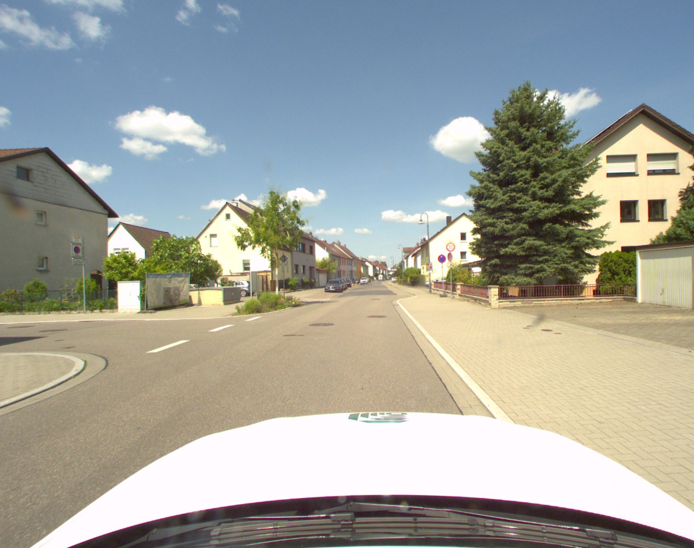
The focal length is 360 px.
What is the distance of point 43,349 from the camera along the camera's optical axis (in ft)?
32.3

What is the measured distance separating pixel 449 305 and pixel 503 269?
10.1 feet

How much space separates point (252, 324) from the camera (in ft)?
42.8

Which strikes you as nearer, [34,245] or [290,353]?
[290,353]

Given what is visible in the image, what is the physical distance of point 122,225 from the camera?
43579mm

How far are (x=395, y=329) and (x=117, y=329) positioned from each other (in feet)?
32.6

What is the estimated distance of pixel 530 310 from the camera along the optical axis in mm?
13658

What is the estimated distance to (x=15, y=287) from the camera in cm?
2337

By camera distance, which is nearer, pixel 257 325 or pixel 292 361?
pixel 292 361

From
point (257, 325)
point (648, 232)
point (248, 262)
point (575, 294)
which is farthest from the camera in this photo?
point (248, 262)

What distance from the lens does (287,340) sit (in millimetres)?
9153

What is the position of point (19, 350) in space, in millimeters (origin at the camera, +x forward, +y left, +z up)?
(10032, 8437, -1952)

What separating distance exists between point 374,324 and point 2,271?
936 inches

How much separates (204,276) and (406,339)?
1937cm

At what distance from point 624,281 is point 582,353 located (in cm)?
1591

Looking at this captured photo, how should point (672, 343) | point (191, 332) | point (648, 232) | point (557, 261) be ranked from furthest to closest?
point (648, 232)
point (557, 261)
point (191, 332)
point (672, 343)

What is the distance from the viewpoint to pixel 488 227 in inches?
638

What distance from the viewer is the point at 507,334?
8682mm

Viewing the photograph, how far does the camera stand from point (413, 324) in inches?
463

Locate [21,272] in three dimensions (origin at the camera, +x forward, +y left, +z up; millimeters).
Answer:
(23772, 19863, 119)

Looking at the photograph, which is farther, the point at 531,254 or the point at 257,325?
the point at 531,254

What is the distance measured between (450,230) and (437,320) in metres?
41.8

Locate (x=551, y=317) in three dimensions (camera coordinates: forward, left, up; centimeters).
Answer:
(1138, -677, -140)
